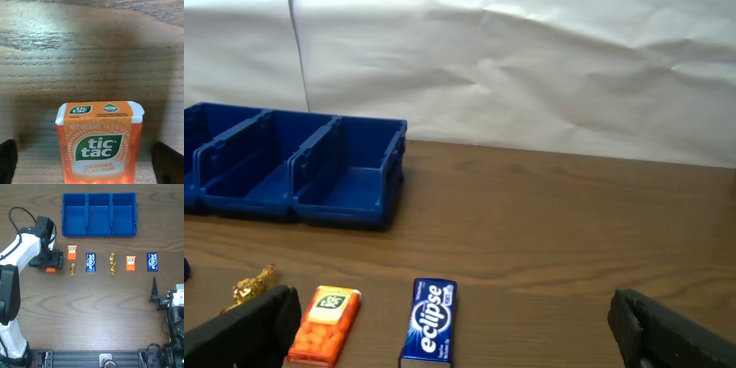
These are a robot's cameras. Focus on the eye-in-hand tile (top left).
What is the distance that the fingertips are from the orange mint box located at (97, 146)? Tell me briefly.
The distance separating the orange mint box located at (97, 146) from the fingertips is 25 millimetres.
